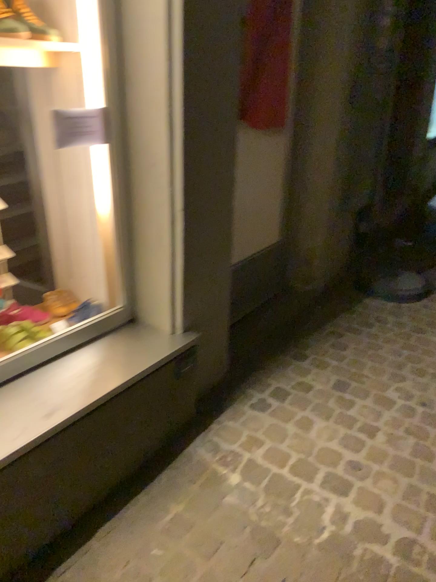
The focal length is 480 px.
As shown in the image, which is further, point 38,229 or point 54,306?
point 38,229

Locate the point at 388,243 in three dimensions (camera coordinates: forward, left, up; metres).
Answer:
(3.57, -1.27, 0.31)

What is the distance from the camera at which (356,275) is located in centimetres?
330

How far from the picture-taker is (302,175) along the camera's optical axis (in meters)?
2.86

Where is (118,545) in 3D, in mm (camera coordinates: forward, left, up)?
(1482, 306, -806)

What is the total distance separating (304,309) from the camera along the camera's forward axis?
293 centimetres

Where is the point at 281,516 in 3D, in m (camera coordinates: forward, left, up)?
(1.57, -0.21, -0.76)

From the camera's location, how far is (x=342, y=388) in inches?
86.2

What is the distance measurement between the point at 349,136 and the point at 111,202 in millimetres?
1630

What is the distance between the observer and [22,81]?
186 cm

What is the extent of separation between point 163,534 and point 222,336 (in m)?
0.86

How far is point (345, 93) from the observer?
107 inches

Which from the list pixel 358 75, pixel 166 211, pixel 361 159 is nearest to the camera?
pixel 166 211

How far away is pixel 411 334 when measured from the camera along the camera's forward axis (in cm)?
259

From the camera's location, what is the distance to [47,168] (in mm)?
2000

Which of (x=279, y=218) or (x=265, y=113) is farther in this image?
(x=279, y=218)

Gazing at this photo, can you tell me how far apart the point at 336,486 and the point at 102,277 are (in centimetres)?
120

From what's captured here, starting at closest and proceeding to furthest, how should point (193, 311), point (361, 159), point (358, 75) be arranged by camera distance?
point (193, 311) → point (358, 75) → point (361, 159)

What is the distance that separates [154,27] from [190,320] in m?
1.06

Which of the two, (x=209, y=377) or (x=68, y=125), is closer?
(x=68, y=125)

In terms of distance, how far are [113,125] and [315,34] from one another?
1.55 m

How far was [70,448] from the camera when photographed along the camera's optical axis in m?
1.45

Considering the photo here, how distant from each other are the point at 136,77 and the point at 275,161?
53.9 inches
